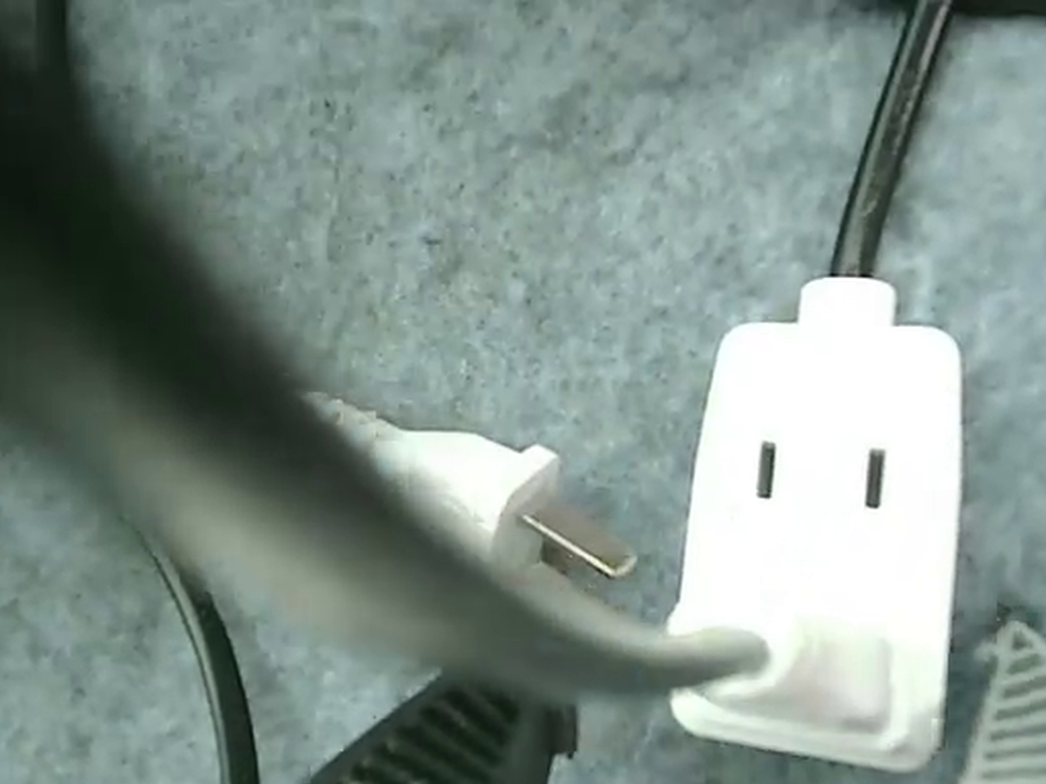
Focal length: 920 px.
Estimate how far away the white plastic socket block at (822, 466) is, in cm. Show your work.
True span ≈ 5.5 cm
Endpoints: (800, 751), (838, 281)
Span in pixels = √((838 - 800)² + (751 - 281)²) = 472 px
Depth = focal length · true span / span in pixels = 920 · 5.5 / 472 = 10.7 cm
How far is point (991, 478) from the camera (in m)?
0.11
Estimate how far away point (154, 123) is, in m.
0.14
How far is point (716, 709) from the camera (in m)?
0.11
